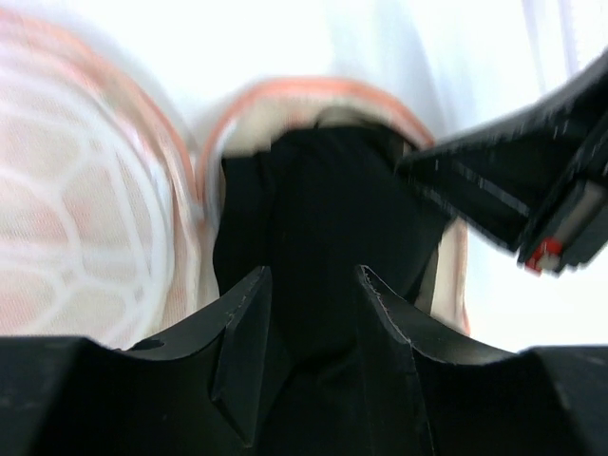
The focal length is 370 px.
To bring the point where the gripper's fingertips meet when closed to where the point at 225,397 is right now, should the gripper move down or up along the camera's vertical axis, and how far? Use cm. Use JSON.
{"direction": "down", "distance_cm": 1.9}

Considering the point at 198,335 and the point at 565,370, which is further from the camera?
the point at 198,335

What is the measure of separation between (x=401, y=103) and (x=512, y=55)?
12.1 centimetres

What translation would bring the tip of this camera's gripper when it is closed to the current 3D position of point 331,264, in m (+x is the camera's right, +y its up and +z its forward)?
(0.010, -0.003, 0.039)

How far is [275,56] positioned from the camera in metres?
0.200

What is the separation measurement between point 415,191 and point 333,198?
57 mm

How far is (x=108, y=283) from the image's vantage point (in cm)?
15.5

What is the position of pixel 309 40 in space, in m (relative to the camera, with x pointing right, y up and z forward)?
(-0.001, 0.102, 0.209)

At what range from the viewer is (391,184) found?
0.679ft

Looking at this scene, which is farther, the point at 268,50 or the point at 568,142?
the point at 268,50

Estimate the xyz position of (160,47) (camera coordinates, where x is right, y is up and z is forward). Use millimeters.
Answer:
(-72, 82, 174)

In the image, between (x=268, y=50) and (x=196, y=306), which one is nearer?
(x=196, y=306)

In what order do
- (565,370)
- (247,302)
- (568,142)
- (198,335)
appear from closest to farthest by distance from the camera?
(565,370) → (198,335) → (247,302) → (568,142)

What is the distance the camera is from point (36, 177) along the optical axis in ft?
0.483

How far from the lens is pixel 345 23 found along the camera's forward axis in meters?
0.219

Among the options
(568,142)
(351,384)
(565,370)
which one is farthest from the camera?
(351,384)

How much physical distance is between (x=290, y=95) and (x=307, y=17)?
4.9cm

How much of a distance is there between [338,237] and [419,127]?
10.0 cm

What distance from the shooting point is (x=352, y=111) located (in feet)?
0.711

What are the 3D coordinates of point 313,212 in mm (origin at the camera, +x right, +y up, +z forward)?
(2, 4, 184)

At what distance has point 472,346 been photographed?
0.227 feet

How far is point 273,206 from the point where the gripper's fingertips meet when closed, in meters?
0.042

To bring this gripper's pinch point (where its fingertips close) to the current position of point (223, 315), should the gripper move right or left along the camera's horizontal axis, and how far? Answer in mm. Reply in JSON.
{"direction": "left", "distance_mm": 23}

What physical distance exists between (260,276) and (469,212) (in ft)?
0.420

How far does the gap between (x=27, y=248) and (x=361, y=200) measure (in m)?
0.152

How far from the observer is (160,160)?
15.8 centimetres

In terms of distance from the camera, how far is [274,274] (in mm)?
178
